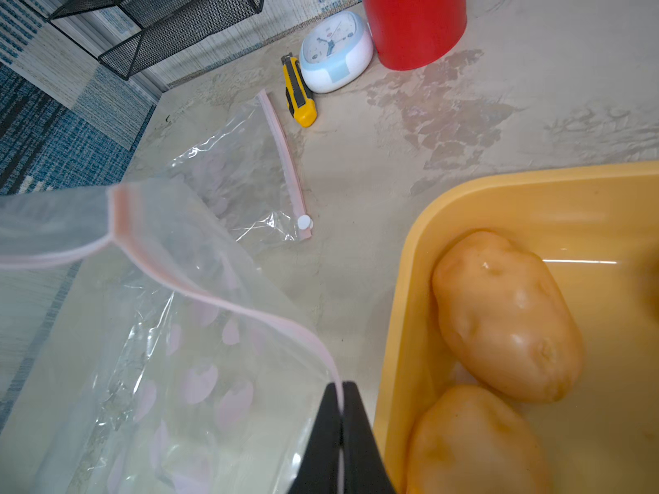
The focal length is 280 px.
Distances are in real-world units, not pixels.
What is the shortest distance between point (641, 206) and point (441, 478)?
17.6cm

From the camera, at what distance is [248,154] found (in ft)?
1.339

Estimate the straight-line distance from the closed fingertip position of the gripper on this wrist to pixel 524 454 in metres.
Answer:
0.102

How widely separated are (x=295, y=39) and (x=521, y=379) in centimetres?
55.4

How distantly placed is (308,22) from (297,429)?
0.570 metres

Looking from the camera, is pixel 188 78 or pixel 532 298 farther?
pixel 188 78

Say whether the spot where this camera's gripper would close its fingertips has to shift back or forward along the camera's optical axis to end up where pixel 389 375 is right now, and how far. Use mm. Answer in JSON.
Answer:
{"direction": "forward", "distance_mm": 52}

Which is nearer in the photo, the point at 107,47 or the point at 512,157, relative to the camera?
the point at 512,157

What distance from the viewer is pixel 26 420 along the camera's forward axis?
397 mm

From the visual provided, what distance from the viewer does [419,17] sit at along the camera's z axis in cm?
28.3

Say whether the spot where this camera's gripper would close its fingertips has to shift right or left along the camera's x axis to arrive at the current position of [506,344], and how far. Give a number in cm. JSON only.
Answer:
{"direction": "right", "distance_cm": 9.0}

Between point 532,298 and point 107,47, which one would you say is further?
point 107,47

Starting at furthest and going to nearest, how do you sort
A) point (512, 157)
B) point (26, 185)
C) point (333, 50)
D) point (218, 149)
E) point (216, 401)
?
point (26, 185)
point (218, 149)
point (333, 50)
point (216, 401)
point (512, 157)

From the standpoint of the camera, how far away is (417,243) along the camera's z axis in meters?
0.169

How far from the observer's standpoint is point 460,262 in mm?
167

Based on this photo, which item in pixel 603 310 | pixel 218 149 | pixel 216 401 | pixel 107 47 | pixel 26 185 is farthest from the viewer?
pixel 107 47

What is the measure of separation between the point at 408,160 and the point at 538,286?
0.172m

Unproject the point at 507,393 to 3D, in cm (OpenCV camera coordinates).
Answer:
(10.0, 7.7, 15.2)

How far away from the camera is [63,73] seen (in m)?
0.538

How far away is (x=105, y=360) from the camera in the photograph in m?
0.369

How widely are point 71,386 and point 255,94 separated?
1.546 feet

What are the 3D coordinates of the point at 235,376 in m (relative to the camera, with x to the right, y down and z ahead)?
(-0.088, 0.115, 0.268)

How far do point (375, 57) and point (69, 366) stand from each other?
1.886 feet

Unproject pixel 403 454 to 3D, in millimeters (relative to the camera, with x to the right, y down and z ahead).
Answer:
(41, 106, 151)

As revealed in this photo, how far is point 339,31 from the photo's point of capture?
0.369 m

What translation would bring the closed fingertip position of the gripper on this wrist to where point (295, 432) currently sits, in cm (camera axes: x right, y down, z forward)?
(-3.1, 8.8, 12.8)

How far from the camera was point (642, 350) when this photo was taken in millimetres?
154
